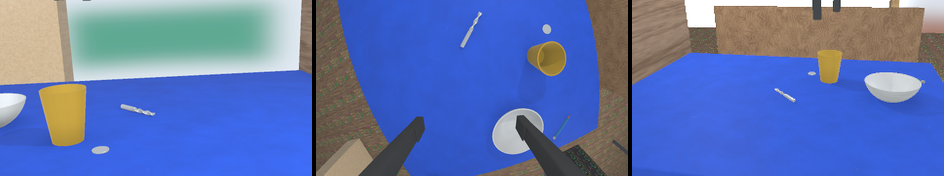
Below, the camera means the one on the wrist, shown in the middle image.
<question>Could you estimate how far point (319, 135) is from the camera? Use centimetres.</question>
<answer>I'd say 135 cm.</answer>
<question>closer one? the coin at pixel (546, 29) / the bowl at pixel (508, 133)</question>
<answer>The coin is the nearer one.</answer>
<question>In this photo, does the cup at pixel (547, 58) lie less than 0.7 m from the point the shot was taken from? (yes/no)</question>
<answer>yes</answer>
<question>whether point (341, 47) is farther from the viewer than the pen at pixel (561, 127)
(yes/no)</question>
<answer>yes</answer>
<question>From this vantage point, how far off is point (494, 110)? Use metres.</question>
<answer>About 0.39 m from the camera.</answer>
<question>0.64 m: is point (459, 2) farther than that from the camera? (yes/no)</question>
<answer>no</answer>
